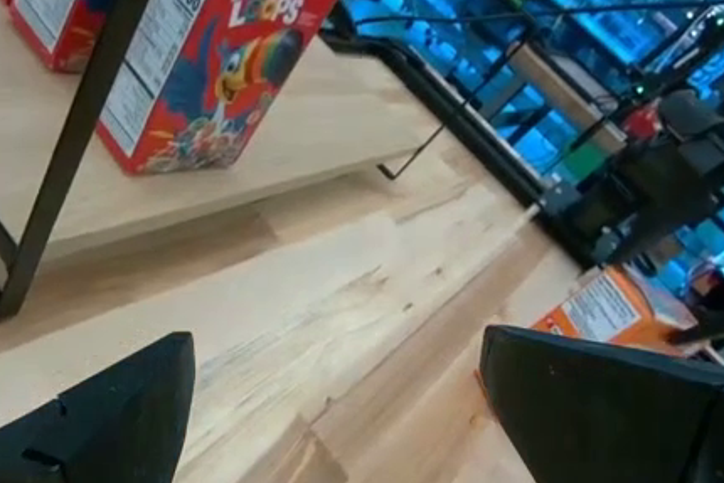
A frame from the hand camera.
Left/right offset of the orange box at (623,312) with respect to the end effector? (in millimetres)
190 millimetres right

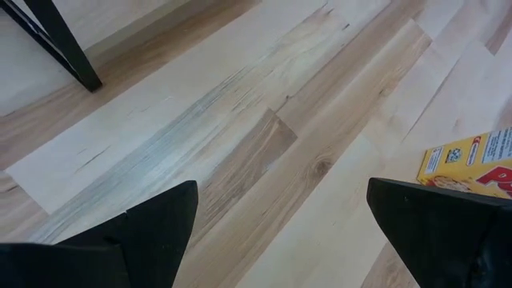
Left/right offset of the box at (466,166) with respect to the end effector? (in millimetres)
173 millimetres right

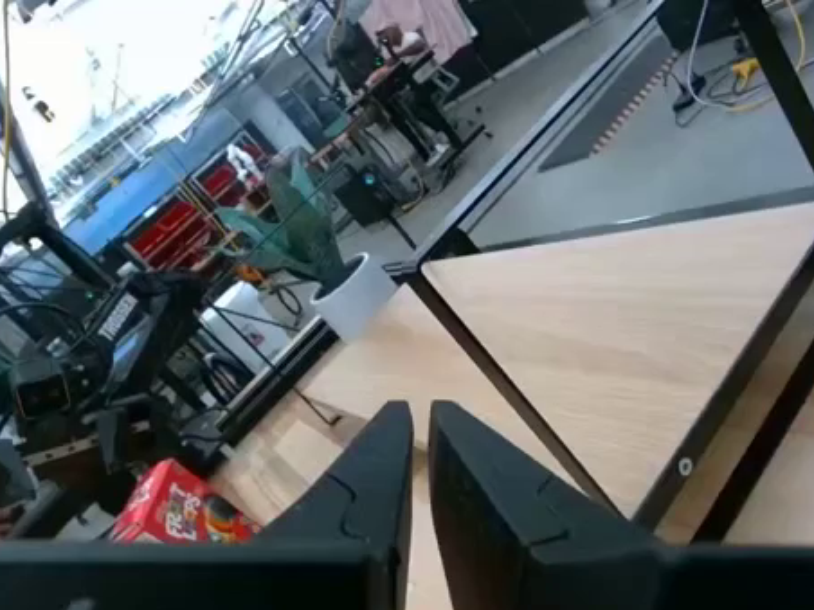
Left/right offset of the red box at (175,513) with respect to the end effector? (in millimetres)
138 millimetres left

